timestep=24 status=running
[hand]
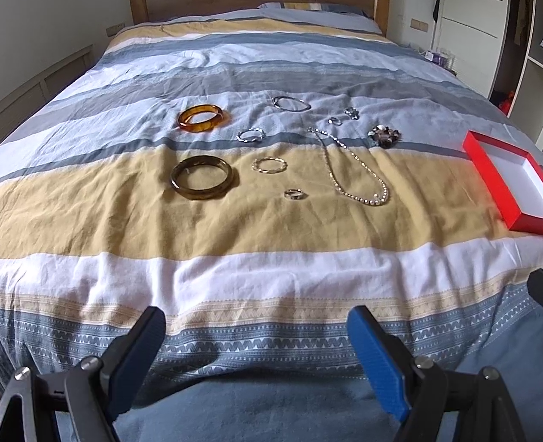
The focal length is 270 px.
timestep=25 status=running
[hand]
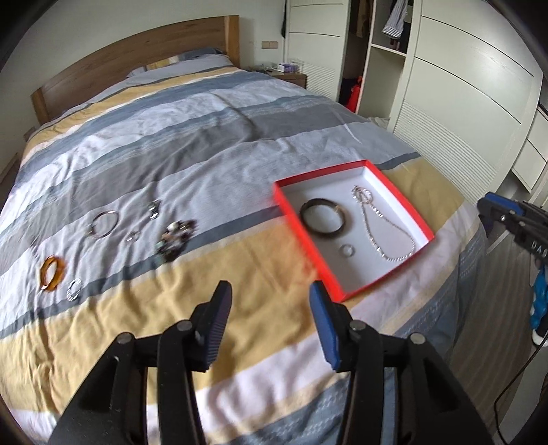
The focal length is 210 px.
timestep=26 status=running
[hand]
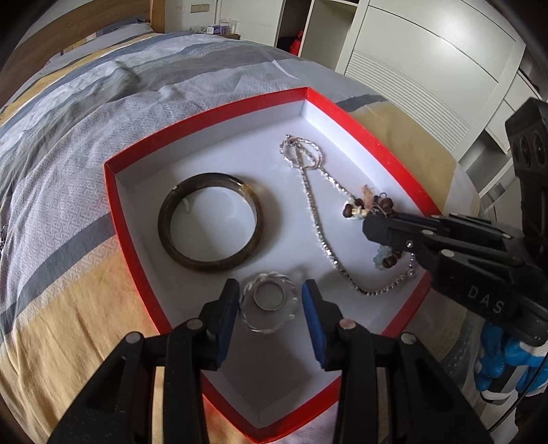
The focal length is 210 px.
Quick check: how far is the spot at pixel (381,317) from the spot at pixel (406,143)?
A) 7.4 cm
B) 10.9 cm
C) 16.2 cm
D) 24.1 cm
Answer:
D
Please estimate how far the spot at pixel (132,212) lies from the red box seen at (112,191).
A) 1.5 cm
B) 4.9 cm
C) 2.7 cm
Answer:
C
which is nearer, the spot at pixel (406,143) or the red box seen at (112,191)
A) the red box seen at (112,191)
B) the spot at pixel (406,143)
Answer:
A
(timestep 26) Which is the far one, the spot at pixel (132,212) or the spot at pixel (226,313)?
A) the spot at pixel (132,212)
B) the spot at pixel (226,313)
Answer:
A
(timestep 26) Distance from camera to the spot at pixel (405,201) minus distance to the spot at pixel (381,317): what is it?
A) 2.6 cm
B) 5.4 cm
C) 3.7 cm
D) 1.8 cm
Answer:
C
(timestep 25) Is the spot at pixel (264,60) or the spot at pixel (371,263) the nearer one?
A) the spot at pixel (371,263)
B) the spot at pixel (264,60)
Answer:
A
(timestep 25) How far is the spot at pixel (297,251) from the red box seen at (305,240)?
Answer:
2.8 cm
